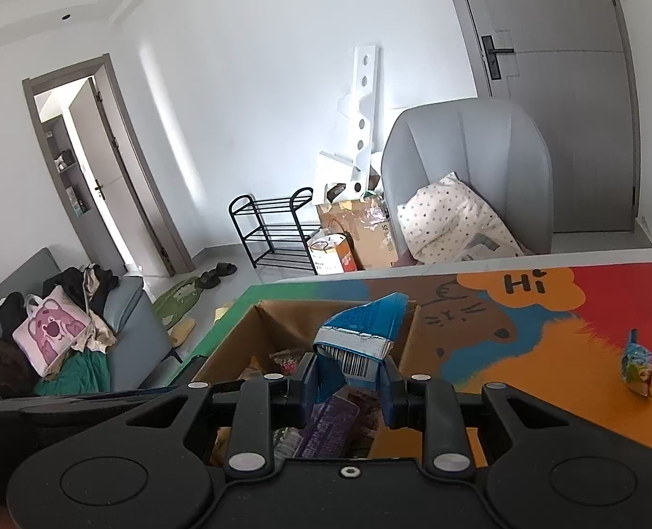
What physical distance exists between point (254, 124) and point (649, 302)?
2227 mm

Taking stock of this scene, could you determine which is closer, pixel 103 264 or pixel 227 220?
pixel 227 220

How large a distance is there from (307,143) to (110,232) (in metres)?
2.691

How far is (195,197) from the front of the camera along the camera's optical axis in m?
2.691

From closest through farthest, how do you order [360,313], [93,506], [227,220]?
[93,506] → [360,313] → [227,220]

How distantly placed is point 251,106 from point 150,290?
1.825 meters

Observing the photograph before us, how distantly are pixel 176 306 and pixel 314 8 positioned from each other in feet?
6.916

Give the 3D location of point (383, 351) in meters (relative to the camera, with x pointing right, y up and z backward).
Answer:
(0.022, -0.033, -0.129)

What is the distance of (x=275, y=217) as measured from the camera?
8.012 ft

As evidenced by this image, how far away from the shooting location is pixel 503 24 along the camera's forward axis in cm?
121.8

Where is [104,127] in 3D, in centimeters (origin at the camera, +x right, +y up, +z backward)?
(-185.5, 114.7, -231.7)

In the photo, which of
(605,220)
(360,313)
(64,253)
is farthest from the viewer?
(64,253)

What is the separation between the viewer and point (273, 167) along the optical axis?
2.224 metres

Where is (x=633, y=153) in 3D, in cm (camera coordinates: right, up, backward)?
(156.6, 60.3, -120.6)

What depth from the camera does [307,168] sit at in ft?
6.949

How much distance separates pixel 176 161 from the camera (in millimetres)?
2556

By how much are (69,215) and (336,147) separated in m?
1.855

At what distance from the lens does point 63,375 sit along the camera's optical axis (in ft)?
3.843

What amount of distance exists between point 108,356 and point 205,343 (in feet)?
3.880

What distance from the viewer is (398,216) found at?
2.904ft

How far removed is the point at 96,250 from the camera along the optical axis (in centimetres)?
325.5

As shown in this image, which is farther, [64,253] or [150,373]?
[64,253]

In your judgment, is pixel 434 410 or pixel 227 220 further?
pixel 227 220
